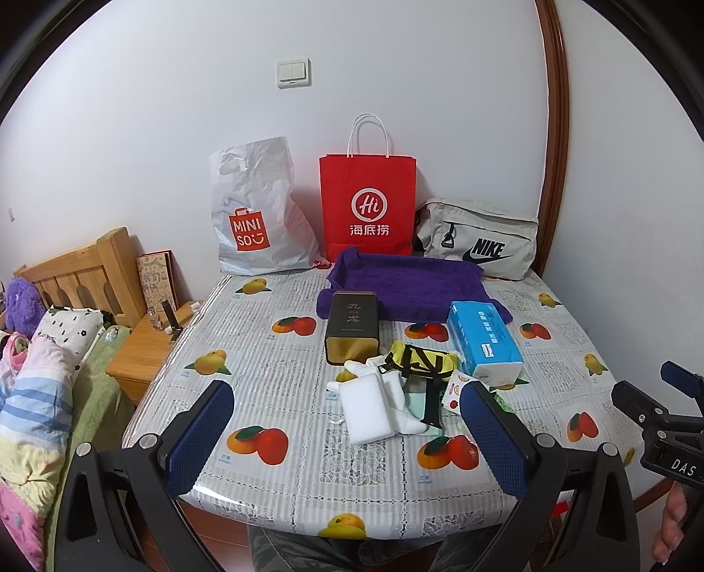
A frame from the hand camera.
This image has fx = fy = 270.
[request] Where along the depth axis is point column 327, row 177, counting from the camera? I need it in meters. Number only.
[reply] 0.578
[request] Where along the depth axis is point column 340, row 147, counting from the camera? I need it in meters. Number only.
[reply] 0.634
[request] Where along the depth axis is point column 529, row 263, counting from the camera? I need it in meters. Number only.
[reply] 0.629
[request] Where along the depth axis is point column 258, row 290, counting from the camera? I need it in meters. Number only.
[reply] 0.597
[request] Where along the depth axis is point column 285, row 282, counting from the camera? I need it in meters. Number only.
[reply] 0.625
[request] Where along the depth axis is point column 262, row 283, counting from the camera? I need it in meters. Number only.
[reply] 0.620
